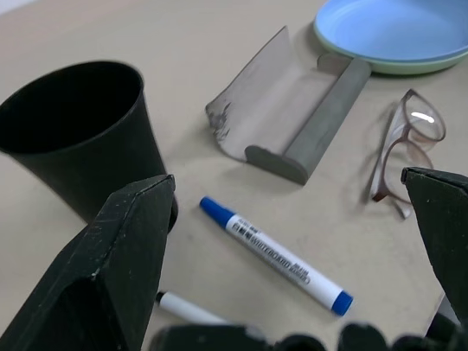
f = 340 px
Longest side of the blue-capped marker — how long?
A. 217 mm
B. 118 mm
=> B.
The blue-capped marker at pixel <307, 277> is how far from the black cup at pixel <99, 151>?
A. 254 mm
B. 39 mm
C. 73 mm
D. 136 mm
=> D.
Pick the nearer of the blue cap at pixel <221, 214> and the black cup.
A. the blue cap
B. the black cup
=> B.
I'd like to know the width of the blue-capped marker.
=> 14 mm
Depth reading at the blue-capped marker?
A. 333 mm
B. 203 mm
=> B.
